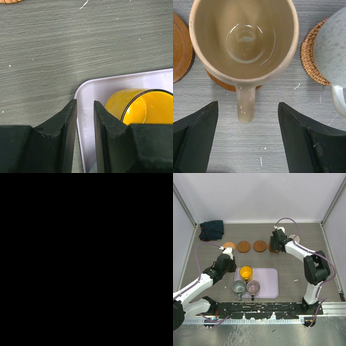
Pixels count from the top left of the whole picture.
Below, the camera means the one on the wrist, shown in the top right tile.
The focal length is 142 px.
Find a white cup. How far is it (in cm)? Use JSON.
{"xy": [343, 47], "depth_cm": 12.8}
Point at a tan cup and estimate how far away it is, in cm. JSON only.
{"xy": [243, 39], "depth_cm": 19.4}
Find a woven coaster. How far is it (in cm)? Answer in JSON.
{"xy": [309, 59], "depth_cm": 20.3}
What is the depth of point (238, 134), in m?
0.226
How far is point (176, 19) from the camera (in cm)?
18.7
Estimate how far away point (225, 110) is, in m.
0.219
